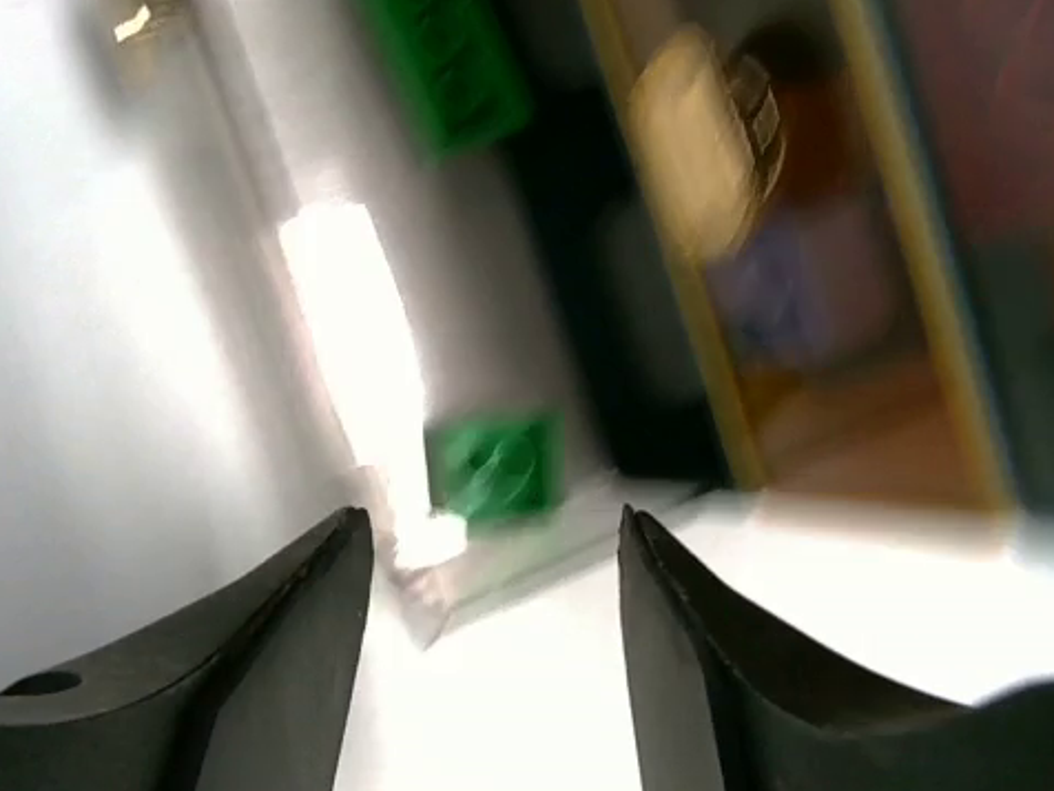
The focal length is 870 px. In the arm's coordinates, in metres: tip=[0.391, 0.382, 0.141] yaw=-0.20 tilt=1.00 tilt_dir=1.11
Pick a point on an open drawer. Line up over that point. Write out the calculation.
Open drawer: at (481, 300)
Where the gripper would land: (356, 511)
Error right in the image ≈ 0.037 m
Error up in the image ≈ 0.067 m
Image right, in the arm's axes = (cos(yaw), sin(yaw)) = (cos(-0.20), sin(-0.20)) = (0.980, -0.199)
Image up, in the arm's axes = (-sin(yaw), cos(yaw)) = (0.199, 0.980)
Move = error right × image right + error up × image up = 0.037 × (0.980, -0.199) + 0.067 × (0.199, 0.980) = (0.050, 0.058) m
New position = tip + move = (0.391, 0.382) + (0.050, 0.058) = (0.441, 0.440) m
Length of the move = √(0.050² + 0.058²) = 0.077 m
Lined up before moving (within 0.02 m)? 0.077 ≥ 0.02, so no
